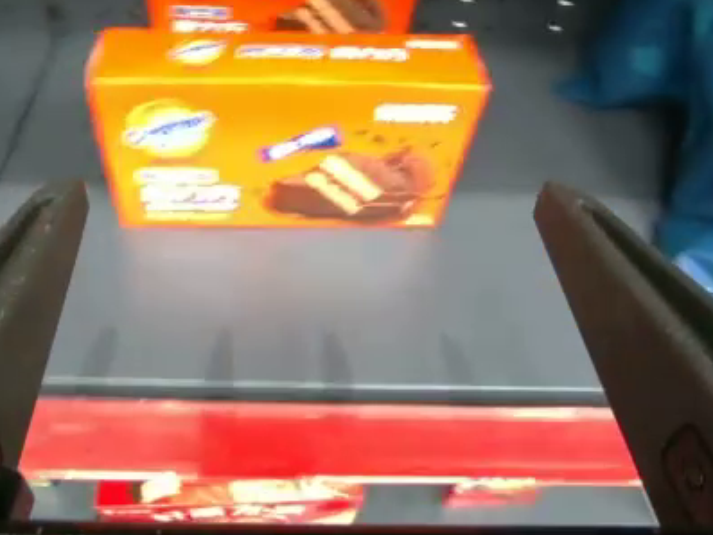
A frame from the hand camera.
I'm curious how long the box at pixel x=273, y=130 is. Answer in millimetres. Format: JSON
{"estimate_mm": 176}

How far does the camera sit from the box at pixel x=273, y=130 (millimetres)? Format: JSON
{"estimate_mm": 272}

How far does the red strip at pixel x=103, y=437 lie from the point of view of this shot (millimetres)? Format: JSON
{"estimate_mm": 268}

